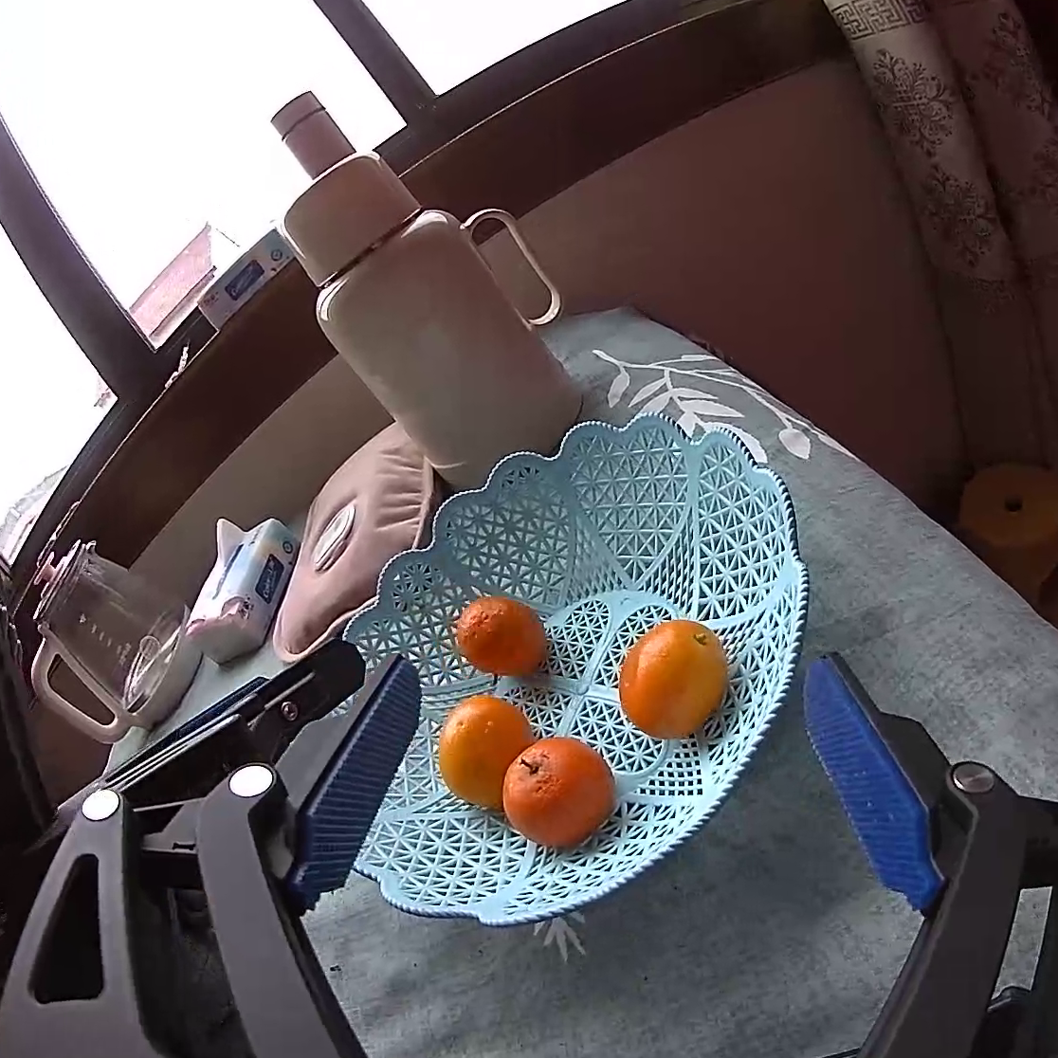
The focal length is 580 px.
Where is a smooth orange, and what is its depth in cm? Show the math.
Position in the image: (673, 676)
Edges: (631, 721), (715, 634)
Span in pixels = √((715 − 631)² + (721 − 634)²) = 121 px
Actual span ≈ 4.1 cm
Depth = focal length × actual span / span in pixels = 580 × 4.1 / 121 = 19.7 cm
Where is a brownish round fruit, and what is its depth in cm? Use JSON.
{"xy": [557, 788], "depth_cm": 17.2}
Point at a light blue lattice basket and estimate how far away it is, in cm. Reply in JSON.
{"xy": [626, 531], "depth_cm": 27.1}
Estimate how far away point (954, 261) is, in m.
0.643
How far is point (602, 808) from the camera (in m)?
0.175
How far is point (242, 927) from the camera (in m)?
0.042
